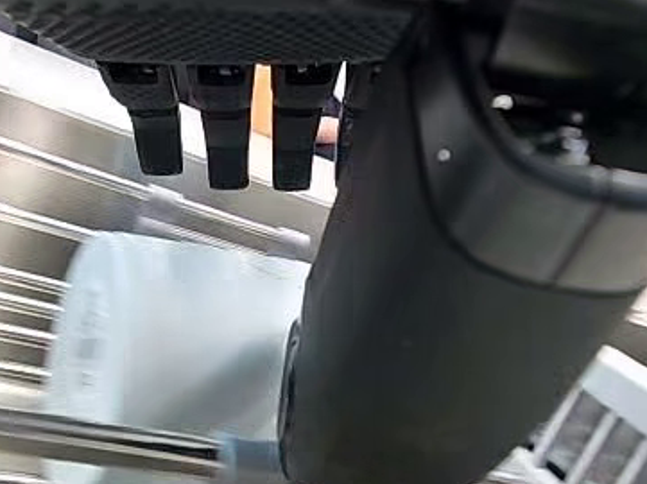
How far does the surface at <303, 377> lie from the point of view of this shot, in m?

~0.077 meters

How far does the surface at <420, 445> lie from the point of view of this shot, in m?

~0.069 meters

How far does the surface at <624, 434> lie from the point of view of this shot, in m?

~0.261 meters

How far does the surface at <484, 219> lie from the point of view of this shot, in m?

~0.052 meters

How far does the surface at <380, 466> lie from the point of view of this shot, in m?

~0.073 meters

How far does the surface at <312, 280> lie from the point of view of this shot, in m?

~0.077 meters

